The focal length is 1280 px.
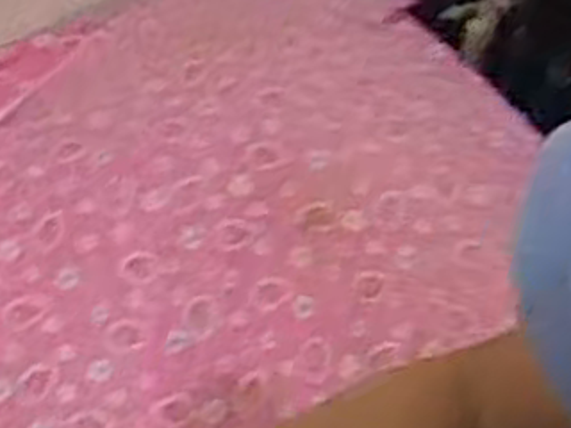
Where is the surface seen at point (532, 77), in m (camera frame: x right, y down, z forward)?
(0.236, -0.131, 1.240)

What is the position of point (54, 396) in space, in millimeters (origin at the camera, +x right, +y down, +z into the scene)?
(-160, 127, 884)

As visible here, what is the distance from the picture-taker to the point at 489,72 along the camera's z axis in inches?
48.49

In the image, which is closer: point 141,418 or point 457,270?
point 141,418

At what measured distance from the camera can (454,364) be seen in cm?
48.5

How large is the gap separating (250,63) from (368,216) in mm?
165

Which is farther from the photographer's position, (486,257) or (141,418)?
(486,257)

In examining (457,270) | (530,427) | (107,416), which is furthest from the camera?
(457,270)

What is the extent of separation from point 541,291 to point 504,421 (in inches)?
3.64

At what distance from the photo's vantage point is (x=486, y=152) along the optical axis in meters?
1.064

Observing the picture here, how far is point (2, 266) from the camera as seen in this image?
924mm

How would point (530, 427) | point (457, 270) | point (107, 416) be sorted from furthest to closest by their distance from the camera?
point (457, 270) → point (107, 416) → point (530, 427)

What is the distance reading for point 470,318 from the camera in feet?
3.192

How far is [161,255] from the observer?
3.075ft

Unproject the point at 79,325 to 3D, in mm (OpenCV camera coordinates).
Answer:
(-147, 80, 911)

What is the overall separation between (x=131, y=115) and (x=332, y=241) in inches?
7.45

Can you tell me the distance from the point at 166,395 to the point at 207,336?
52mm

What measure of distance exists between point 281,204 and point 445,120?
0.183 m

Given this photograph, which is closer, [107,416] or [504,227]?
[107,416]

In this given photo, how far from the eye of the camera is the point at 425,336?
3.141 ft

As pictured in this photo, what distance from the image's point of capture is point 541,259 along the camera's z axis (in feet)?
1.360

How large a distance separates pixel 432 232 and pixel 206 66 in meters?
0.225

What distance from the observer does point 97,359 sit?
0.901m
